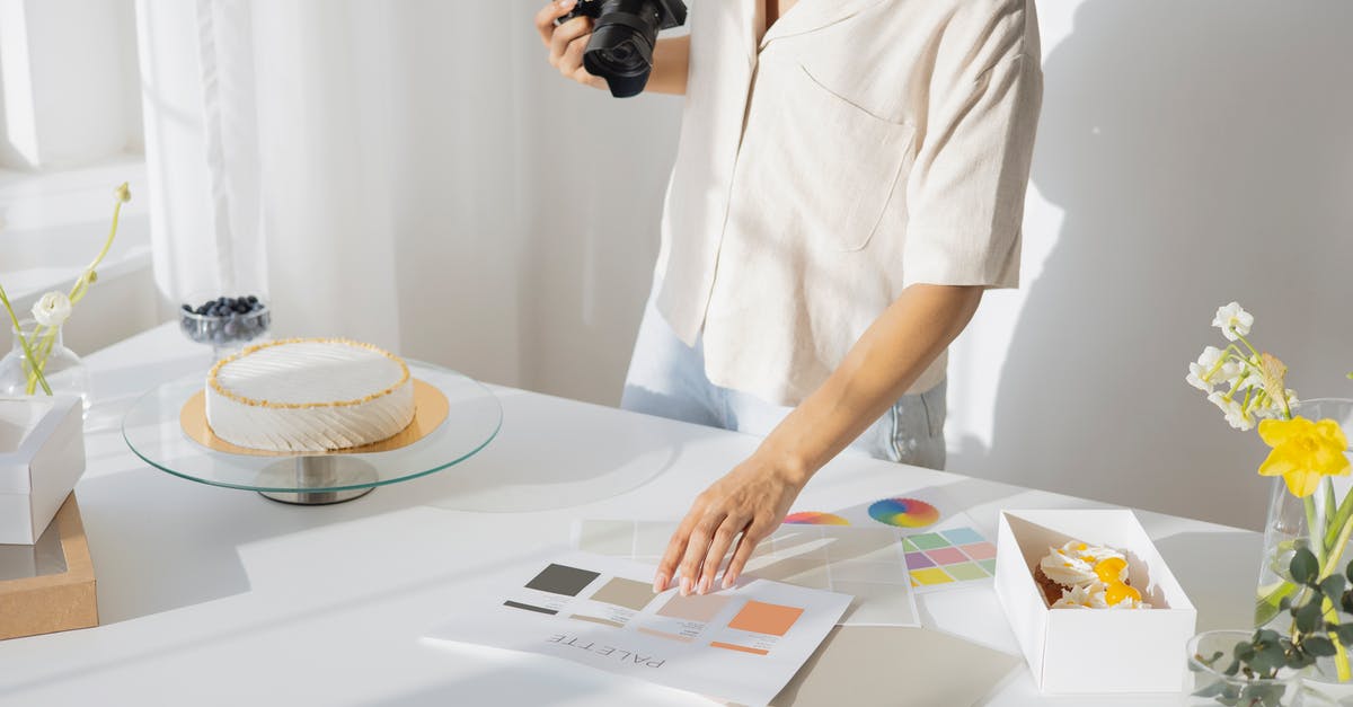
Query: From where this photo was taken, how far away is the shirt sleeve @ [973, 179]?
Options: 10 ft | 6 ft
Result: 6 ft
Query: From where this photo was taken, how far away is the glass cake stand?
Options: 4 ft | 9 ft | 13 ft | 6 ft
Result: 6 ft
Query: From where this photo was taken, how far away is the white frosted cake @ [310, 396]?
Options: 6 ft | 12 ft
Result: 6 ft
Query: From where this photo was taken, how far away is the white gift box @ [1094, 630]?
Options: 5 ft | 3 ft
Result: 5 ft
Query: From where this photo was taken, how far away is the spot at pixel [257, 183]?
Options: 11 ft | 8 ft
Result: 8 ft
Query: From where this photo was taken, how far away is the spot at pixel [1351, 586]?
Options: 7 ft | 3 ft | 2 ft | 5 ft
Result: 5 ft
